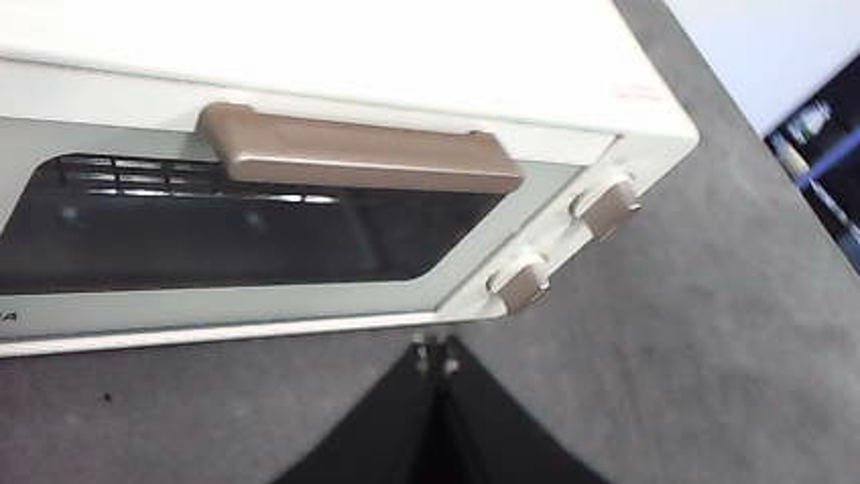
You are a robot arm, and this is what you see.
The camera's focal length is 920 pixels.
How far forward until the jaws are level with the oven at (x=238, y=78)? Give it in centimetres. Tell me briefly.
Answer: 18.8 cm.
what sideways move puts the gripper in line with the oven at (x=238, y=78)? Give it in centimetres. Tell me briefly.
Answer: Roughly 6.5 cm to the left for the oven at (x=238, y=78).
